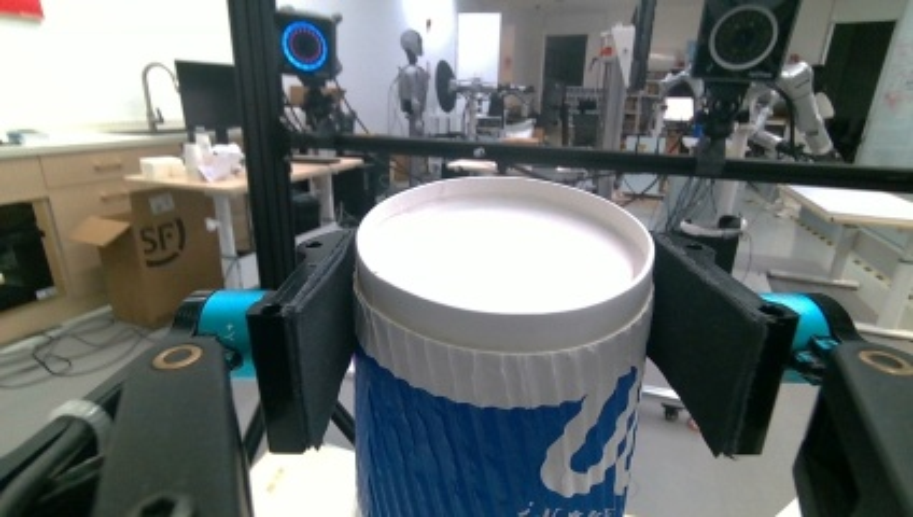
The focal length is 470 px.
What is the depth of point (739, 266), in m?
3.236
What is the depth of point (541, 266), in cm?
8.8
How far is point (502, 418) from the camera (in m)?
0.072
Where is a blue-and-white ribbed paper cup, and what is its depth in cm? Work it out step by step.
Position in the image: (504, 272)
Opposite edges: (362, 346), (644, 346)
Apparent span = 644 − 362 = 282 px
Real span ≈ 5.0 cm
Depth = focal length × real span / apparent span = 470 × 5.0 / 282 = 8.3 cm
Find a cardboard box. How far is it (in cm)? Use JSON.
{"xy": [156, 242], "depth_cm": 212.3}
